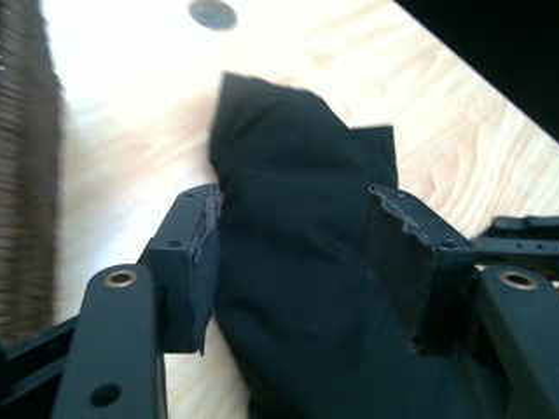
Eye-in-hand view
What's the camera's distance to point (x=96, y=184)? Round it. Approximately 25 cm
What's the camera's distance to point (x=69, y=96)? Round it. Approximately 28 cm
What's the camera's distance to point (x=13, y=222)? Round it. Approximately 15 cm
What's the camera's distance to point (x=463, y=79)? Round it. Approximately 46 cm
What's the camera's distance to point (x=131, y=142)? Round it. Approximately 28 cm
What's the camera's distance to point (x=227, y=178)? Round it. Approximately 25 cm
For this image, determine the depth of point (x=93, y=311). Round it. Approximately 6 cm
